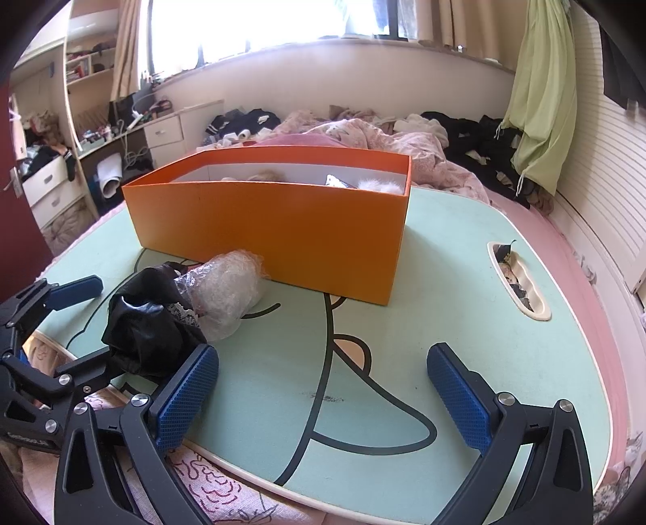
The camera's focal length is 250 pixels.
measured depth of pixel (206, 234) (mm) ... 168
more distant of pixel (254, 401) / pixel (263, 104) ... pixel (263, 104)
pixel (148, 286)/pixel (122, 277) farther from lens ... pixel (122, 277)
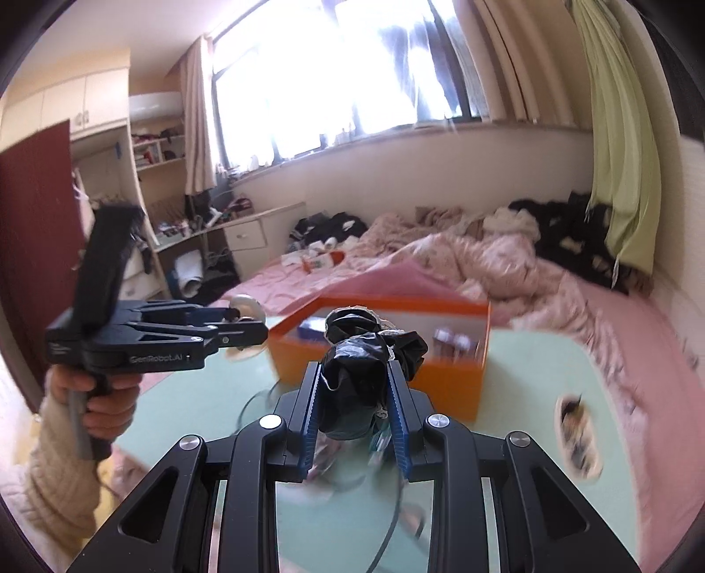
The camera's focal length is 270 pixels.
measured depth of pixel (388, 141) (mm) ... 1301
more distant of pixel (375, 139) / pixel (272, 426) ... pixel (375, 139)
pixel (276, 123)/pixel (300, 414) farther from lens ... pixel (276, 123)
